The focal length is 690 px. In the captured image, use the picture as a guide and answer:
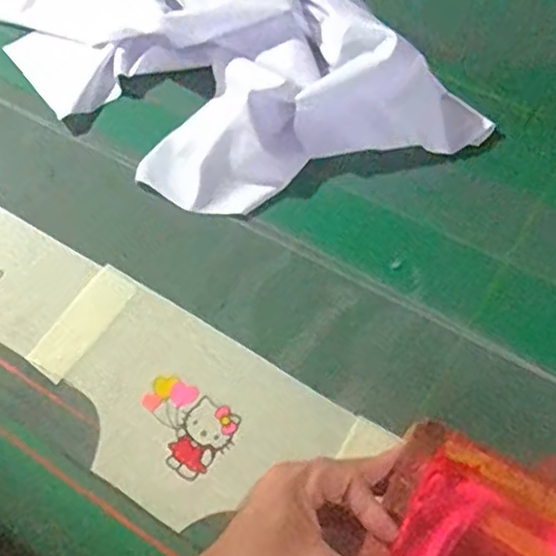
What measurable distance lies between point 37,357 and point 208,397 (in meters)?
0.158

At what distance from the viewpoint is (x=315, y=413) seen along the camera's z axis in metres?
0.571

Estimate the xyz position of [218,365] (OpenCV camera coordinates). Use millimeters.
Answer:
(-51, 75, 597)

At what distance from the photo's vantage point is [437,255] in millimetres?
643

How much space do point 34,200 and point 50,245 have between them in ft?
0.190

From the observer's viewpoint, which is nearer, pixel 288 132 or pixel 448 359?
pixel 448 359

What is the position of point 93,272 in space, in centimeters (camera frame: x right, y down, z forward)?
(-17.4, -0.5, 65.3)

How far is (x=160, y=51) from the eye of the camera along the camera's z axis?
770mm

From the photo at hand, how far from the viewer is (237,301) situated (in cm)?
63.3

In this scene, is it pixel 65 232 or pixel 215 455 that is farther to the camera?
pixel 65 232

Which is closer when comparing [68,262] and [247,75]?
[68,262]

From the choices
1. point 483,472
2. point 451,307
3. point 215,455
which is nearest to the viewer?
point 483,472

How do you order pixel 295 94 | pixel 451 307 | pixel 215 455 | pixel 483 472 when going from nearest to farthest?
pixel 483 472 → pixel 215 455 → pixel 451 307 → pixel 295 94

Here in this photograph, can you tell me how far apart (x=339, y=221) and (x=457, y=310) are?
0.141m

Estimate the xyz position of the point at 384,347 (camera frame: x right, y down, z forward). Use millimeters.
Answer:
(91, 59, 594)

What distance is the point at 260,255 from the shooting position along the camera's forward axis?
654 mm

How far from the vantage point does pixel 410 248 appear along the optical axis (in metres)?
0.649

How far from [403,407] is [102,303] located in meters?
0.284

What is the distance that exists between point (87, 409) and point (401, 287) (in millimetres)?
293

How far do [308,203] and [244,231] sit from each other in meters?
0.072

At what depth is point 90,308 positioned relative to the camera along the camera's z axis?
635mm

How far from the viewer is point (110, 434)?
0.571 m

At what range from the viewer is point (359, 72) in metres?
0.683
